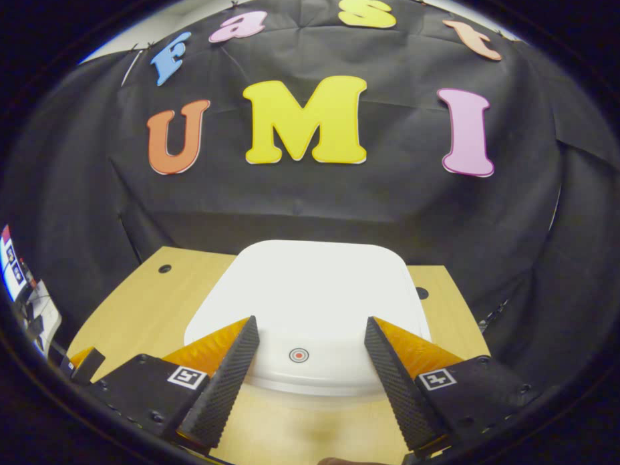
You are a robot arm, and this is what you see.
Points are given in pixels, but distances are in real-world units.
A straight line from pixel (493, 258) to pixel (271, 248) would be 77 cm long.
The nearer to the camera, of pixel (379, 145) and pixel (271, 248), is pixel (271, 248).
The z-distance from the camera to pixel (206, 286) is 59 cm.
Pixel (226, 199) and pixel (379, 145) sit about 51 cm from each other.
